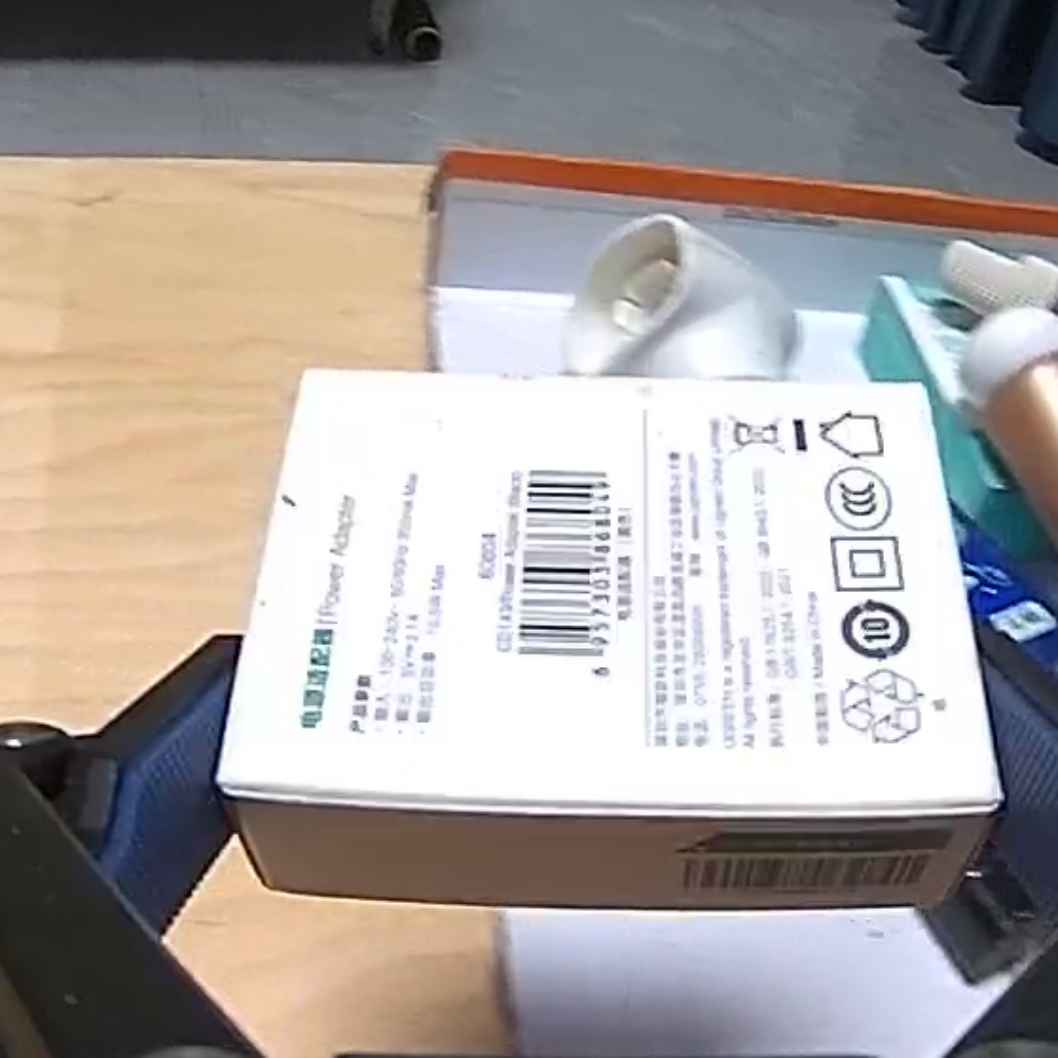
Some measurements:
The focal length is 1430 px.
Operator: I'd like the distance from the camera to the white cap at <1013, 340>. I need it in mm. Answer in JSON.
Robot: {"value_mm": 366}
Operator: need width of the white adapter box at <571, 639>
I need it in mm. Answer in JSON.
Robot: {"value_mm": 69}
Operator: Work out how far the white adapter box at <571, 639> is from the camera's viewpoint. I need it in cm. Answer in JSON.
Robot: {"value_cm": 13.2}
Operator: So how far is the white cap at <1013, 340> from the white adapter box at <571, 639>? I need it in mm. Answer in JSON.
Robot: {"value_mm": 260}
